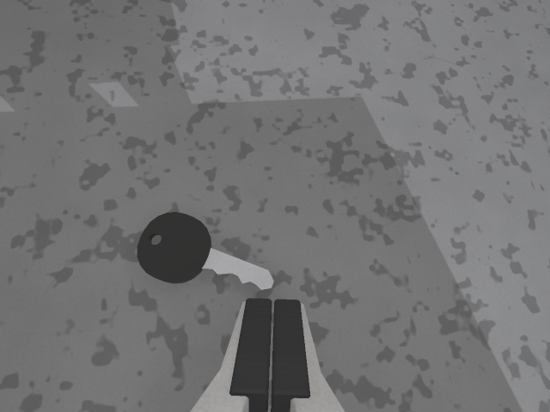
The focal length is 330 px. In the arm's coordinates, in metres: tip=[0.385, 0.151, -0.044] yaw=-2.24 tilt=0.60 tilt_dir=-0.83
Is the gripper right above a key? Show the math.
Key: pixel (190, 253)
Going straight down, the gripper lands at: (269, 320)
Offset right in the picture ≈ -0.028 m
Offset up in the picture ≈ 0.020 m
Picture right, in the arm's axes = (cos(yaw), sin(yaw)) = (cos(-2.24), sin(-2.24)) = (-0.620, -0.784)
Picture up, in the arm's axes = (-sin(yaw), cos(yaw)) = (0.784, -0.620)
Move = offset right × picture right + offset up × picture up = -0.028 × (-0.620, -0.784) + 0.020 × (0.784, -0.620) = (0.033, 0.010) m
Goal = tip + move = (0.385, 0.151) + (0.033, 0.010) = (0.418, 0.161) m
Length of the move = √(0.033² + 0.010²) = 0.034 m
Lined up (within 0.02 m)? 0.034 ≥ 0.02, so no
